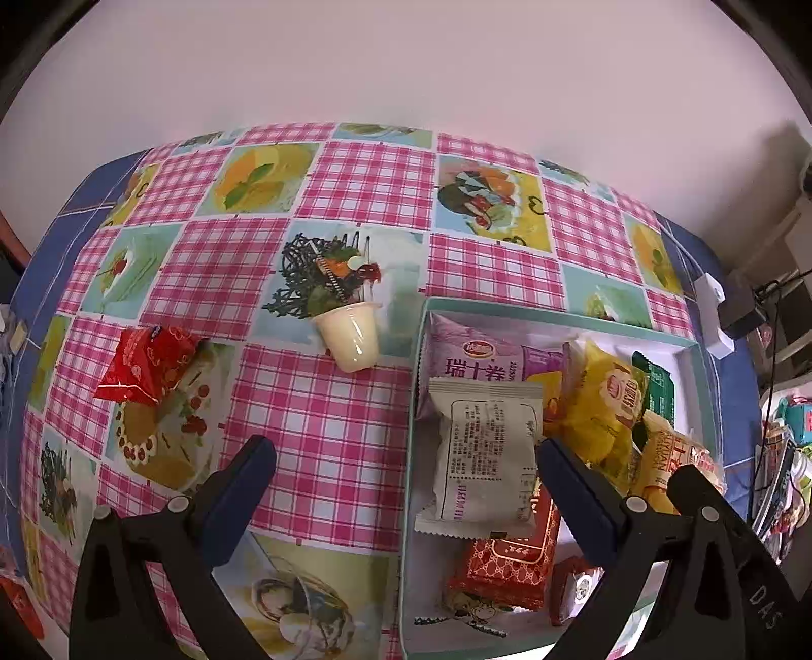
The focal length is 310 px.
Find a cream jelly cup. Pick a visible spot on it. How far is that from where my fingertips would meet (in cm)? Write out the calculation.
Where the fingertips would meet: pixel (404, 430), depth ~ 13.1 cm
Cream jelly cup: pixel (349, 335), depth ~ 17.9 cm
Forward = object depth - fingertip depth = 17.9 - 13.1 = 4.8 cm
Right of the fingertips ~ -3.2 cm
Down from the fingertips ~ -4.3 cm
Distance = sqrt(forward**2 + right**2 + down**2) = sqrt(4.8**2 + (-3.2)**2 + (-4.3)**2) = 7.2 cm
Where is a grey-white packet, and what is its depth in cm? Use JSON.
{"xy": [485, 452], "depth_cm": 14.5}
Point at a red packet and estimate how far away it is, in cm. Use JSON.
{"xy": [150, 363], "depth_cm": 14.3}
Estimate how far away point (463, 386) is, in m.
0.166
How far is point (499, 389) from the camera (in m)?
0.164
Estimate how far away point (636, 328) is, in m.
0.205
